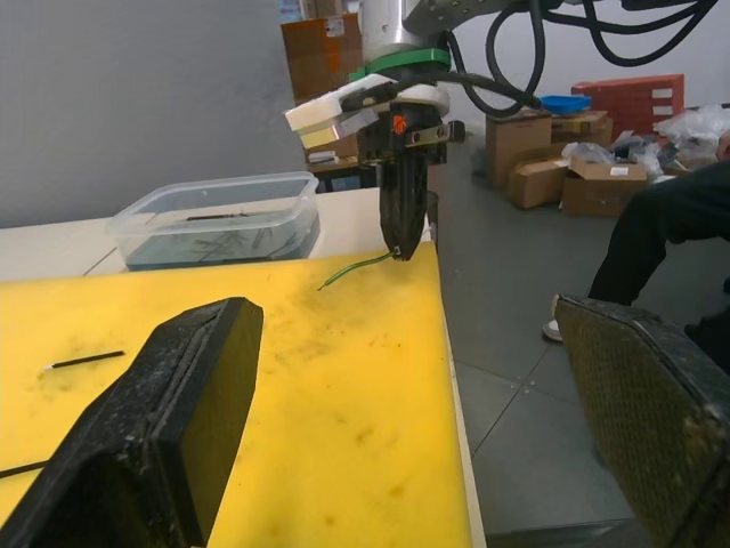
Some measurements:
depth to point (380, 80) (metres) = 0.27
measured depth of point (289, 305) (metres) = 0.35
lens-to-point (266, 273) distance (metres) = 0.40
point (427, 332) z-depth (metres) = 0.30
